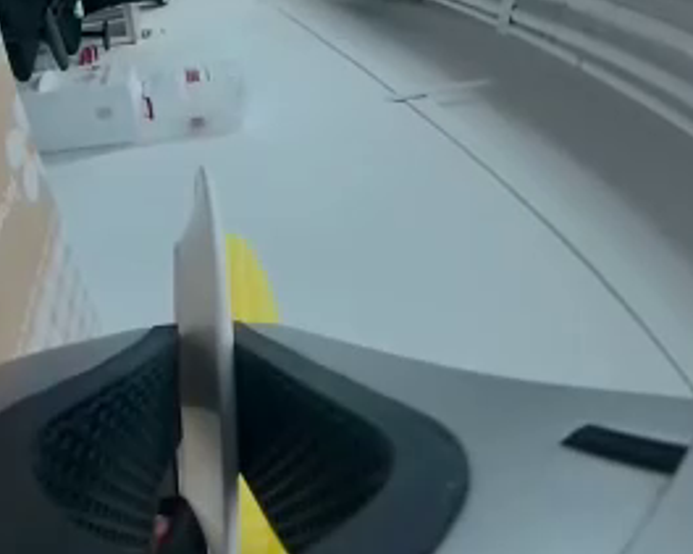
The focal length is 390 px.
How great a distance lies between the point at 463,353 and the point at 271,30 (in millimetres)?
2609

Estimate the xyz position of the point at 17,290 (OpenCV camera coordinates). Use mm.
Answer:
(-418, 51, 420)

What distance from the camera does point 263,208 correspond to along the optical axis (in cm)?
127.2

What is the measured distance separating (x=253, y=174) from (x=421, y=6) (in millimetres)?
3067

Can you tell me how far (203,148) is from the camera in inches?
56.84

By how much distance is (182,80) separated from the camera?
52.74 inches

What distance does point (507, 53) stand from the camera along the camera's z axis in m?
2.58

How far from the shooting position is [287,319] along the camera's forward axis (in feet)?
3.36

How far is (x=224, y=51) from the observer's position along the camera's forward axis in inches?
85.44

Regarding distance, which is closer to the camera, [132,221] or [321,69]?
[132,221]

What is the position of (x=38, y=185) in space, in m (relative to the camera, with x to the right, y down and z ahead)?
(-0.485, -0.118, 0.497)

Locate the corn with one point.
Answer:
[248, 277]

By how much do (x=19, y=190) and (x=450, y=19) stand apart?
3.60 m

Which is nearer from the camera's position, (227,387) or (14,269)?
(227,387)

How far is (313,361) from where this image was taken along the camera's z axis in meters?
0.10

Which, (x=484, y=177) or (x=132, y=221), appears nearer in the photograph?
(x=132, y=221)

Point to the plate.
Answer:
[203, 337]

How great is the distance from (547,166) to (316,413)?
183.7 cm

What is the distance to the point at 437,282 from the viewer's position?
3.905ft
